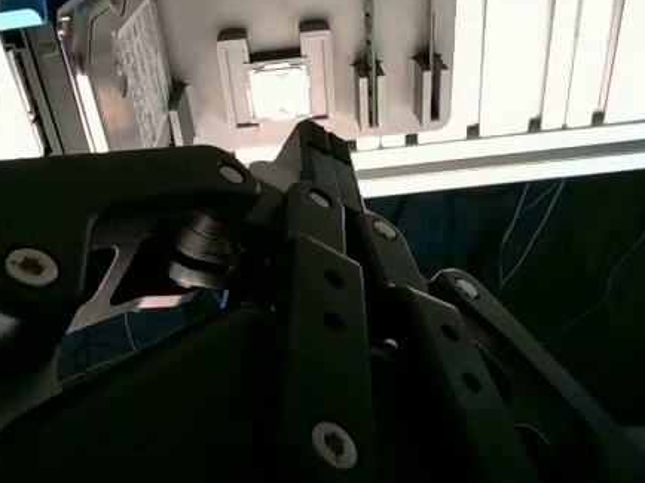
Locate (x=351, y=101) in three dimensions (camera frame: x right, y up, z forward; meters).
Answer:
(0.017, 0.085, 0.356)

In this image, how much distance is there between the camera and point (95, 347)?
1.533 m

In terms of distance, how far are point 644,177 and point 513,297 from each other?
417 mm

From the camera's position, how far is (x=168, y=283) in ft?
0.376

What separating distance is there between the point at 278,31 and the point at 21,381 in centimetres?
29.3

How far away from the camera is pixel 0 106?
0.349 m

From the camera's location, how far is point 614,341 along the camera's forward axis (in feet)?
5.587

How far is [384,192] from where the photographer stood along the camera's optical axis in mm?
404

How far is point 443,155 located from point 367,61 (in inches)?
3.66

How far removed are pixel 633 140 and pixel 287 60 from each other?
237 mm

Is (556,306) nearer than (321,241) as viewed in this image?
No

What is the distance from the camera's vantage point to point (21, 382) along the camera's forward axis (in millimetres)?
71

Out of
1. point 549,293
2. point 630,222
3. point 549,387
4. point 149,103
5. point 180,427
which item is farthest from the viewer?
point 549,293

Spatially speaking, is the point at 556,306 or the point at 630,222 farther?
the point at 556,306

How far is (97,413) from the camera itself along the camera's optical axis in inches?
2.57

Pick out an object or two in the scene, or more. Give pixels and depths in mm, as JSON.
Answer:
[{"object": "small square processor", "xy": [280, 89], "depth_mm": 337}]

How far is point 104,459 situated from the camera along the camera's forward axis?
0.202 ft

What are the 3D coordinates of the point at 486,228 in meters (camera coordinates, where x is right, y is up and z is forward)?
(0.386, 0.033, 1.425)
